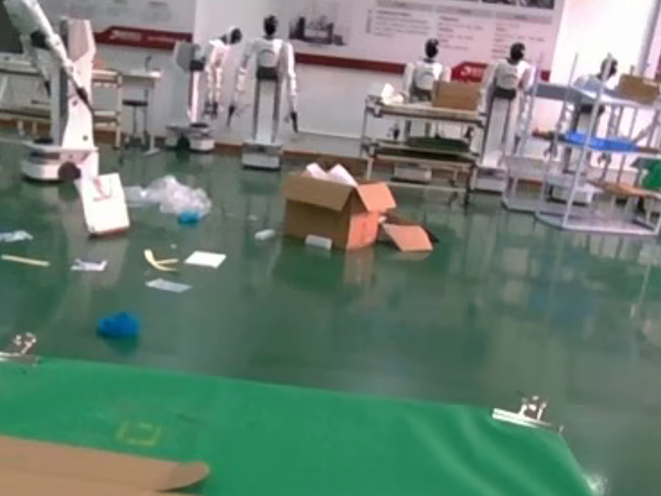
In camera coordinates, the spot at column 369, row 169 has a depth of 6.30 m.
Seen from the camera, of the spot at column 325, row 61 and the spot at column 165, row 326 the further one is the spot at column 325, row 61.
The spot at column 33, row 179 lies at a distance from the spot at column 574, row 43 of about 4.80 m.
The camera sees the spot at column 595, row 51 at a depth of 6.57 m.
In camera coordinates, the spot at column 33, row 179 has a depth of 5.35 m.
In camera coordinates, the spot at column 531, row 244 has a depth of 5.28 m.
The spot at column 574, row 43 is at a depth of 6.59 m.
